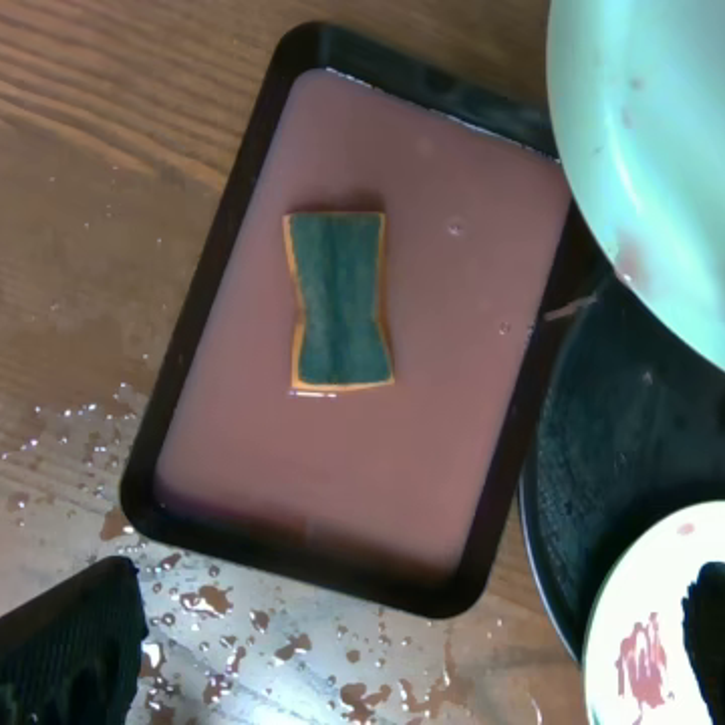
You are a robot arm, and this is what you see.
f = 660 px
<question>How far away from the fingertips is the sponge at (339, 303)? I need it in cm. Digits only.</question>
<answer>26.8</answer>
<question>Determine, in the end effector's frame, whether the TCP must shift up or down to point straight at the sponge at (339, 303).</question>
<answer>down</answer>
